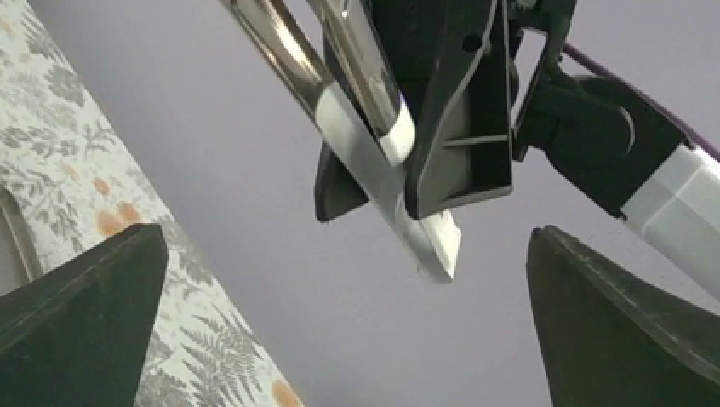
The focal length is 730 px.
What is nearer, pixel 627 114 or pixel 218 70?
pixel 627 114

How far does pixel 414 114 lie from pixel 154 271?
0.623 feet

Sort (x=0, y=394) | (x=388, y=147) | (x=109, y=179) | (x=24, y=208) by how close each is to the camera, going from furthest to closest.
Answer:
(x=109, y=179), (x=24, y=208), (x=388, y=147), (x=0, y=394)

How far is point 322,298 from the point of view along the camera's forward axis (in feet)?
2.705

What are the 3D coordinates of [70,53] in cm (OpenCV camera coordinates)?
(-35.4, -18.4, 87.9)

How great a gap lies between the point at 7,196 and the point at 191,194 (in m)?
0.288

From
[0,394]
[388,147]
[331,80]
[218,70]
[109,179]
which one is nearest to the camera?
[0,394]

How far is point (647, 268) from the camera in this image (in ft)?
2.401

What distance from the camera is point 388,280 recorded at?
80.4 centimetres

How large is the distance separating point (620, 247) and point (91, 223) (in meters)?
0.510

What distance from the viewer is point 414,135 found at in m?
0.264

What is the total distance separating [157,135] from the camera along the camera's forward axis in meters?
0.859

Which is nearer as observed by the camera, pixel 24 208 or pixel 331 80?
pixel 331 80

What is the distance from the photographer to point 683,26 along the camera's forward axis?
686 mm

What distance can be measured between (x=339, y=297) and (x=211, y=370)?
0.621ft

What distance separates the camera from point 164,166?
860 mm

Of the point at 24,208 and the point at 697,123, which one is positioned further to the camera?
the point at 697,123

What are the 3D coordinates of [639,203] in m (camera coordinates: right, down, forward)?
(0.146, -0.001, 0.385)

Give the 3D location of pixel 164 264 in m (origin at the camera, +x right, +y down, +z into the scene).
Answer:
(-0.040, 0.012, 0.151)

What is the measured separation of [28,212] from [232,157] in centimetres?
27.6

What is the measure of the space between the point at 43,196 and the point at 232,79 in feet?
0.901

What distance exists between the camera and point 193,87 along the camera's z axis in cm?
84.4

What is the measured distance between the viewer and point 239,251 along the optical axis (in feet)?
2.769
